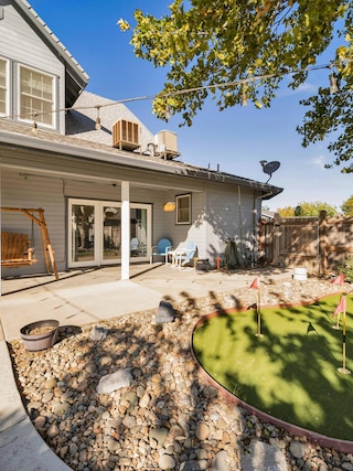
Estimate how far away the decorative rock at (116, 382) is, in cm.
238.7
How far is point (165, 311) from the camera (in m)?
3.699
